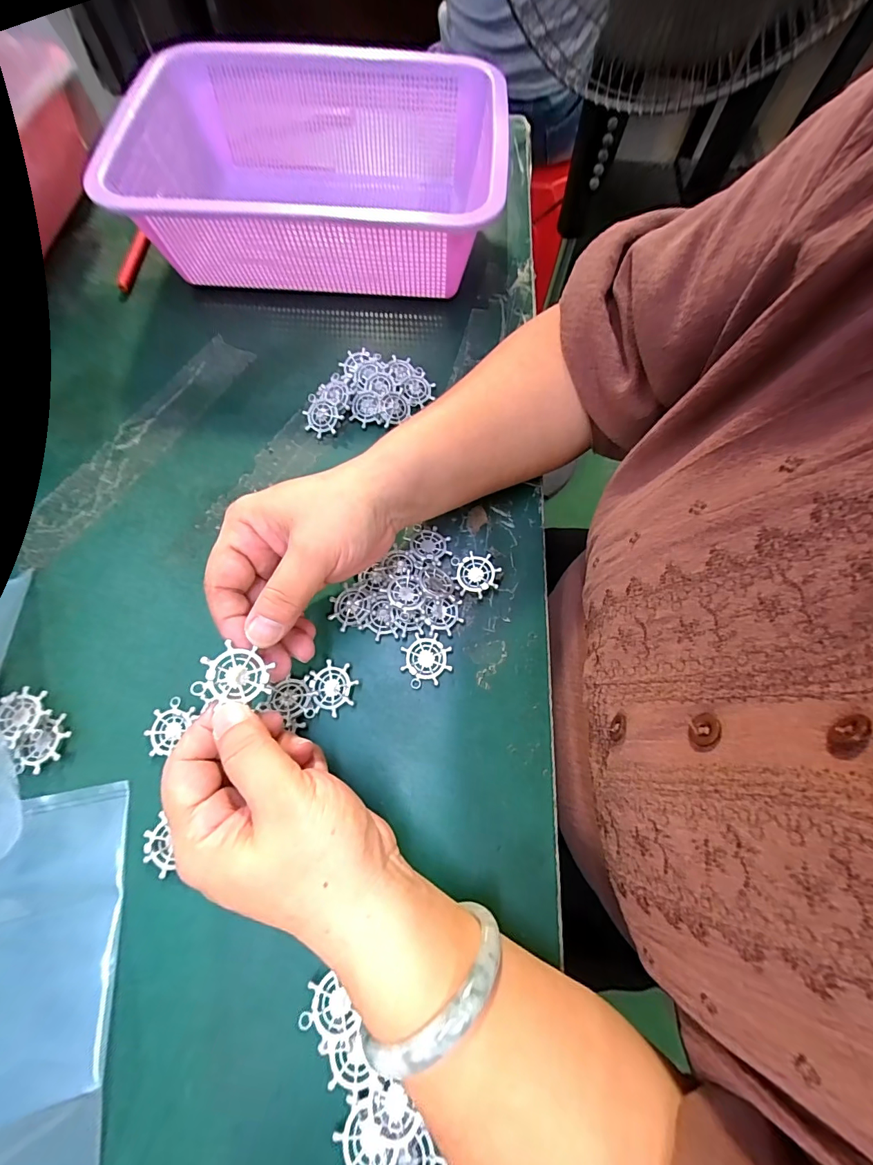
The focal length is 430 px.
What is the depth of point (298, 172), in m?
0.319
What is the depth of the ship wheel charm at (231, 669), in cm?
20.2
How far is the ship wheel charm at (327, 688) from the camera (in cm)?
25.9
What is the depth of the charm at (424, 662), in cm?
26.7
